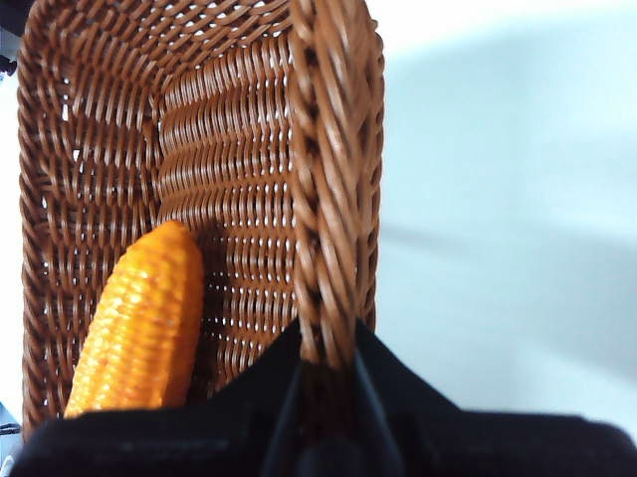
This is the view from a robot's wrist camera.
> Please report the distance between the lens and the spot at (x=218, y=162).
It's about 206 mm away.
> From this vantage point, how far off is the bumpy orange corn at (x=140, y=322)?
168 mm.
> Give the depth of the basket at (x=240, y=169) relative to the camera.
About 198 mm.
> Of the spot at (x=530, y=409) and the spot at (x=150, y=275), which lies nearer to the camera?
Should be the spot at (x=150, y=275).
